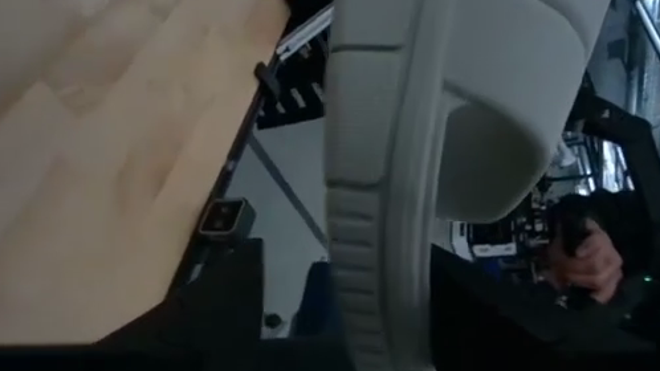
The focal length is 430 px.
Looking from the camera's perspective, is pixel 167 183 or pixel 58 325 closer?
pixel 58 325

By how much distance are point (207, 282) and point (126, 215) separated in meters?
0.33

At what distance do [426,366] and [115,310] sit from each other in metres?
0.33

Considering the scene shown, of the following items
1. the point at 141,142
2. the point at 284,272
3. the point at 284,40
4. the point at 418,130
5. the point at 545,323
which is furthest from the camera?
the point at 284,272

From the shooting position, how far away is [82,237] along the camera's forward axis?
12.91 inches

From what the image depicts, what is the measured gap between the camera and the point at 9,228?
279mm

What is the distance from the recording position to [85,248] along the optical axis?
329mm

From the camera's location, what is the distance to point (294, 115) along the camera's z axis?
0.87 metres

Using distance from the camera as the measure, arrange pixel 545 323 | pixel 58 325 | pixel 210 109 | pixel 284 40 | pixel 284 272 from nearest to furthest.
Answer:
pixel 545 323 < pixel 58 325 < pixel 210 109 < pixel 284 40 < pixel 284 272

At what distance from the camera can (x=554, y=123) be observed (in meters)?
0.10

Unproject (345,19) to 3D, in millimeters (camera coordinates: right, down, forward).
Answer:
(3, -34, 89)

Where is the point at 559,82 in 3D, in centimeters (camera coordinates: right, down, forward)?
(5.3, -2.4, 10.3)

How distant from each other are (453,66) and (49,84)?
0.34m

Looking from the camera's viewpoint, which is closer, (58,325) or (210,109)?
(58,325)

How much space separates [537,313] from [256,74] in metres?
0.56

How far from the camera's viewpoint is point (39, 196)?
300 mm

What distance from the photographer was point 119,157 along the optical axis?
0.37 metres

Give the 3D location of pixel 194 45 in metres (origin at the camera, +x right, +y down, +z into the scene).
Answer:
(-0.156, -0.160, 0.481)

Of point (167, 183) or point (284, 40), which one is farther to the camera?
point (284, 40)

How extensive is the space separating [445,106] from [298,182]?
2405mm

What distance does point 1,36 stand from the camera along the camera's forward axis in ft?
0.95

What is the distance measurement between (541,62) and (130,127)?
1.205 ft

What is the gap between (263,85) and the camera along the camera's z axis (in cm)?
59.5
